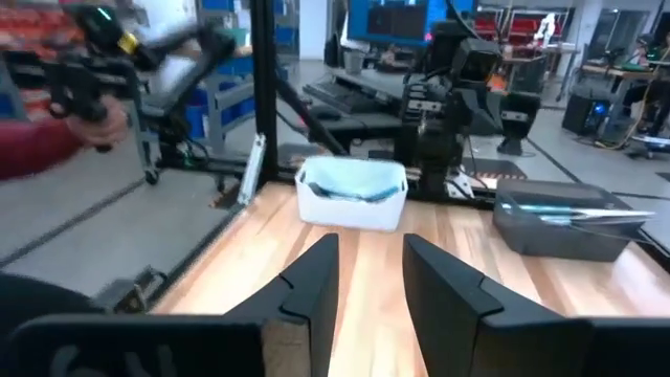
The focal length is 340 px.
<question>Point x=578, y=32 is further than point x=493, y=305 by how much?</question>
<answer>4.10m</answer>
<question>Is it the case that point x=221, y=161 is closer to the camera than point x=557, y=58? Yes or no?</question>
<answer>yes</answer>
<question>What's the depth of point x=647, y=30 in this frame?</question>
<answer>3.77m</answer>
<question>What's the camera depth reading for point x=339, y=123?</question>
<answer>1.21m</answer>
